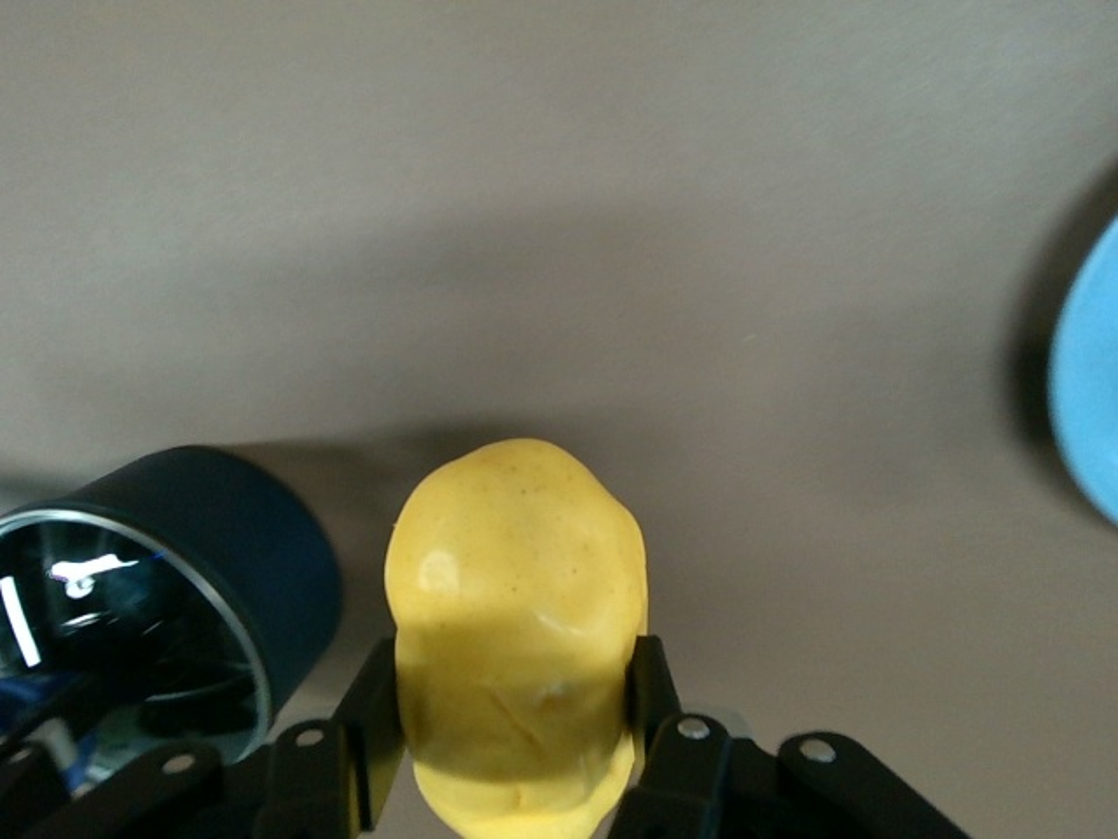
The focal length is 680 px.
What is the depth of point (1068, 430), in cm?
27.6
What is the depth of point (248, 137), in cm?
31.3
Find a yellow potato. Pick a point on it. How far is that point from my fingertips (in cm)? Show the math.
Where the fingertips would meet: at (518, 668), depth ≈ 16.4 cm
Yellow potato: at (514, 568), depth ≈ 13.7 cm
Forward = object depth - fingertip depth = 13.7 - 16.4 = -2.7 cm
Right of the fingertips ≈ 0.1 cm
Down from the fingertips ≈ -3.0 cm
Total distance = sqrt(forward^2 + right^2 + down^2) = sqrt((-2.7)^2 + 0.1^2 + (-3.0)^2) = 4.0 cm
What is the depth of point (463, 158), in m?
0.301
